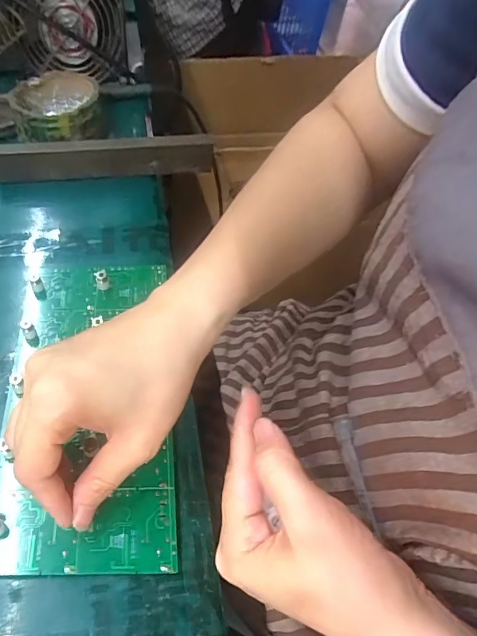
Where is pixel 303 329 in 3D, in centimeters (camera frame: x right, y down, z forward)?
(5.0, 1.7, 40.5)

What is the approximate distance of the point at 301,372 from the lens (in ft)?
1.167

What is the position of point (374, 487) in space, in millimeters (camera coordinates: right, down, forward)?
(69, 95, 243)

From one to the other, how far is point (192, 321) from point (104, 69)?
451mm

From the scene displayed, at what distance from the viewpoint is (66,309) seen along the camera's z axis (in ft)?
1.039

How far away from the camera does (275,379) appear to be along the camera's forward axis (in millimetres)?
403

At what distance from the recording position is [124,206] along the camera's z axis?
421mm

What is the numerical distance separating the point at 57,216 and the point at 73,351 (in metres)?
0.249

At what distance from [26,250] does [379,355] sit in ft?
0.954

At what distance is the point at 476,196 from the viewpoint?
0.656ft

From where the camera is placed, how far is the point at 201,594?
21.4cm

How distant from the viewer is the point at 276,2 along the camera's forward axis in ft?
4.059

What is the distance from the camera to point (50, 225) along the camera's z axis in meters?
0.390

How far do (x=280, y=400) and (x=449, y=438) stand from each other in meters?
0.167

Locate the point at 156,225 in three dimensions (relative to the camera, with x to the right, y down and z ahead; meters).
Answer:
(-0.081, -0.079, 0.410)

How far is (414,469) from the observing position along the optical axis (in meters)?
0.212

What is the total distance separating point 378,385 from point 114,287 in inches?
7.96

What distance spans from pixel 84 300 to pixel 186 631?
0.765 ft
